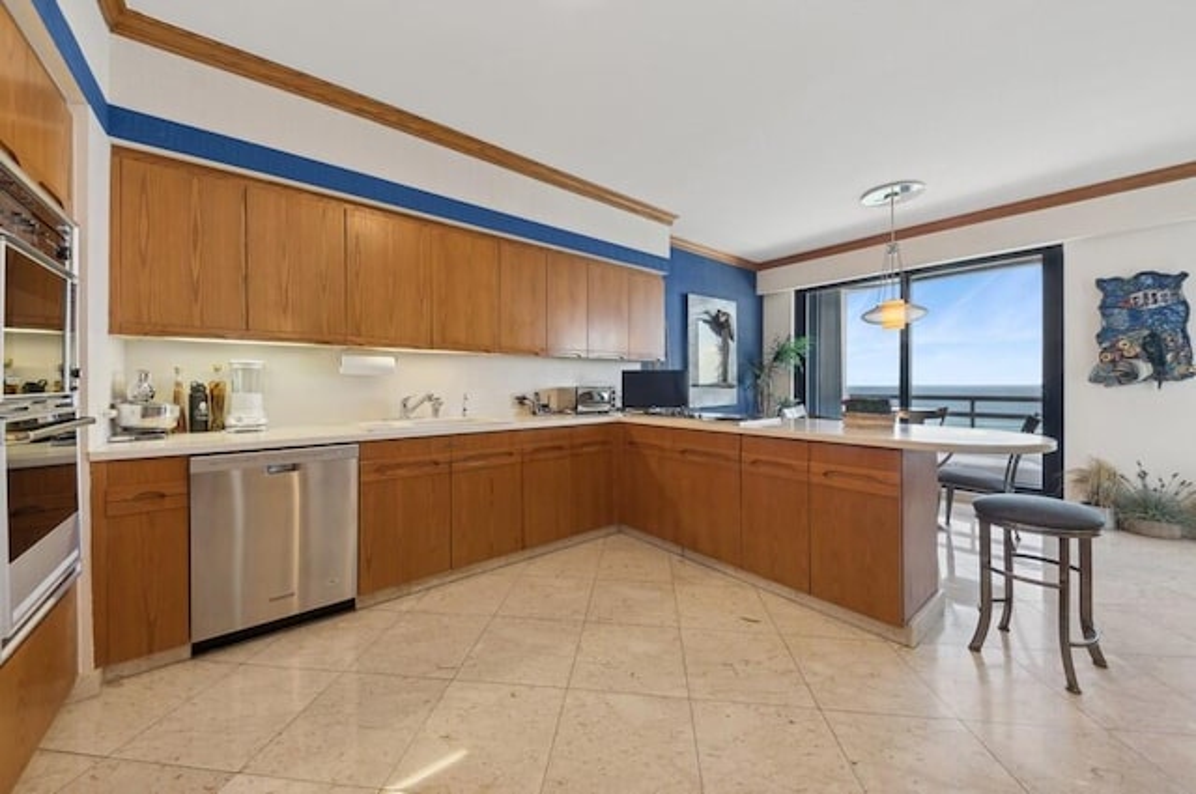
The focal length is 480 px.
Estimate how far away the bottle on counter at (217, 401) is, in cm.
254.7
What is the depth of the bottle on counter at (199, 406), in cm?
243.6
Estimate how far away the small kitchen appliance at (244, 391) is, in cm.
255.3
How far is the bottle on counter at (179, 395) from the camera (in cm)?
247.9
